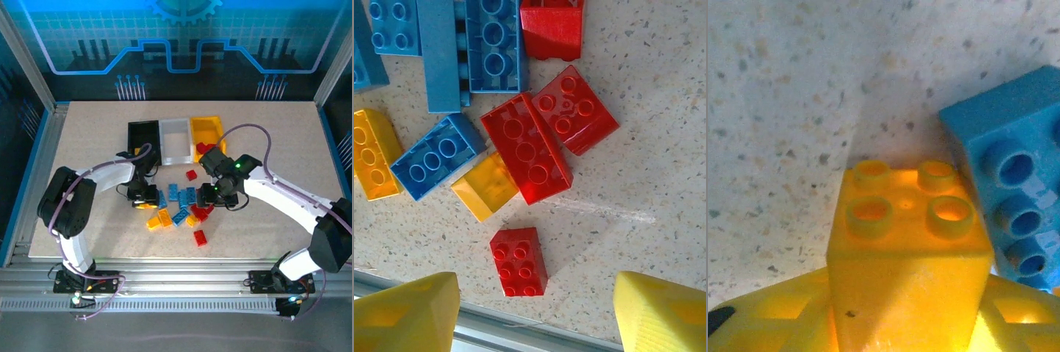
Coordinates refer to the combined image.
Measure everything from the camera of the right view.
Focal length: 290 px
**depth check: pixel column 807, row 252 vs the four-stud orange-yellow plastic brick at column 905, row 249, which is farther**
pixel column 807, row 252

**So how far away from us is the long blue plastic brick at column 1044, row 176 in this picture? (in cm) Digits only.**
6.3

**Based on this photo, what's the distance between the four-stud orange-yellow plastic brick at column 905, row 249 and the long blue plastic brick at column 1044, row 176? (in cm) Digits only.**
3.6

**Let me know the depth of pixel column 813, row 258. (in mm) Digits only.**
94

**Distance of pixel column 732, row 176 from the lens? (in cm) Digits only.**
7.6

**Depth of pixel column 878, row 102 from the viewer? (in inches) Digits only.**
2.8

